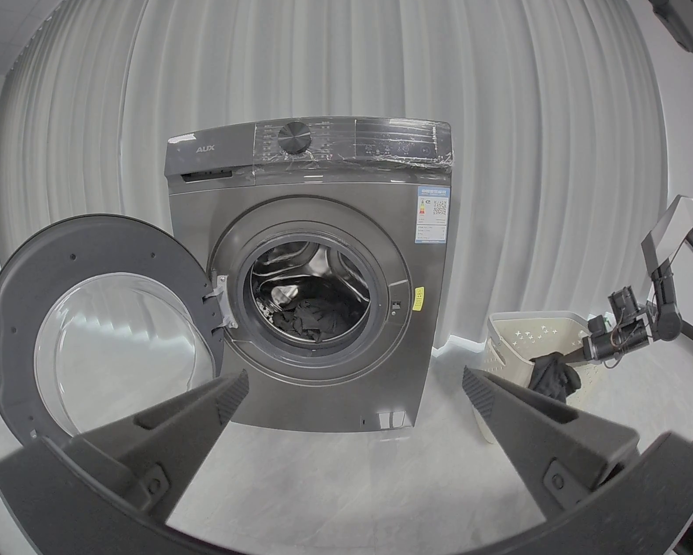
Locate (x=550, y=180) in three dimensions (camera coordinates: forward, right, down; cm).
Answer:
(73.3, 90.8, -41.1)

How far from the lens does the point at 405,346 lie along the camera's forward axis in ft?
1.74

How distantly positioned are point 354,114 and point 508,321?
909 millimetres

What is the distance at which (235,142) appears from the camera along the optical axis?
36.4cm

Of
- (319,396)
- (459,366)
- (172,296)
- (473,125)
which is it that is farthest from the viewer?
(459,366)

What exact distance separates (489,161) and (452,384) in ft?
3.04

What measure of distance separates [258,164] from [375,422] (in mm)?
751

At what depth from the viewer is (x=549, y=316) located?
2.034 feet

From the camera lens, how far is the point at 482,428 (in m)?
0.60

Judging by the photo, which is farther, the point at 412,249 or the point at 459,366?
the point at 459,366

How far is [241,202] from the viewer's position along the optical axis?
410 mm

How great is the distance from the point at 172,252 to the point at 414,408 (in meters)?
0.72

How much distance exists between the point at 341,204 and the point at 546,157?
3.238 ft

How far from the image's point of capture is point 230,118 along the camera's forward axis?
745 millimetres

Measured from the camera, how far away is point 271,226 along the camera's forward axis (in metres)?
0.44

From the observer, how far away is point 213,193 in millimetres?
402

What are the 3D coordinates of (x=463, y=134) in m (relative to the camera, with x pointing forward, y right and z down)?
(0.687, 0.440, -0.526)

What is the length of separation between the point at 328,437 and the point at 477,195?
1061mm

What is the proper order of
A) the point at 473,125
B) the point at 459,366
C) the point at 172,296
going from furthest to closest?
the point at 459,366, the point at 473,125, the point at 172,296

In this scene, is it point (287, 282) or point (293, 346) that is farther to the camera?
point (287, 282)

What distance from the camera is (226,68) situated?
0.65 m

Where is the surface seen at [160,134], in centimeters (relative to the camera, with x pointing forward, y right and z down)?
(67.4, -78.7, -57.9)

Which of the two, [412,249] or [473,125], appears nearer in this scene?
[412,249]
